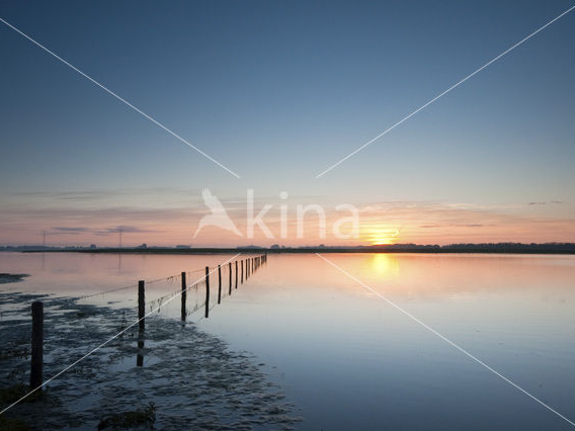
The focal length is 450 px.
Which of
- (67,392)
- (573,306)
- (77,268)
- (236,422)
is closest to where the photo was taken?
(236,422)

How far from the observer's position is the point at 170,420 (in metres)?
9.67

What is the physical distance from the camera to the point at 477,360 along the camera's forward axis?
16642mm

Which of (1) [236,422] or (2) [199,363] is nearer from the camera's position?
(1) [236,422]

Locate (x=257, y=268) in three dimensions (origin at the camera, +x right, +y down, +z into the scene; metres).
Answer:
(-5.06, 9.04, 76.10)

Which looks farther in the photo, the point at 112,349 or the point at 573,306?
the point at 573,306

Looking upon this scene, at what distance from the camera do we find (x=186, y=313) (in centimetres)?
2624

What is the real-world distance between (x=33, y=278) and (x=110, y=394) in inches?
1854

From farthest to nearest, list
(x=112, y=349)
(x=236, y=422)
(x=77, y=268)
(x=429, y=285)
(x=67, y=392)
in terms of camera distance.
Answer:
(x=77, y=268) > (x=429, y=285) > (x=112, y=349) > (x=67, y=392) > (x=236, y=422)

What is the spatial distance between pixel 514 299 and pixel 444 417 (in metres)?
26.6

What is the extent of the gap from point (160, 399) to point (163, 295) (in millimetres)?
24552

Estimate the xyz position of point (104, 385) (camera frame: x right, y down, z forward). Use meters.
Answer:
(-4.92, 4.60, 12.02)

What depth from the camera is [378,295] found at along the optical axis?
121 feet

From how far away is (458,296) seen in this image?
3603 centimetres

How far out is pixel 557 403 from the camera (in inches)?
485

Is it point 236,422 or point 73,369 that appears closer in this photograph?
point 236,422

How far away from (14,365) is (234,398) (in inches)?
296

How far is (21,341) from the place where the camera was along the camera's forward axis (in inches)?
676

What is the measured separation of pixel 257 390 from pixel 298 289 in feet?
96.0

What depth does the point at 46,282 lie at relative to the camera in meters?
46.1

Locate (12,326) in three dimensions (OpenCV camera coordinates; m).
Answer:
(-12.61, 5.10, 20.40)

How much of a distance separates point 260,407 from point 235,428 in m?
1.48

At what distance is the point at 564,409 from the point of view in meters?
11.9
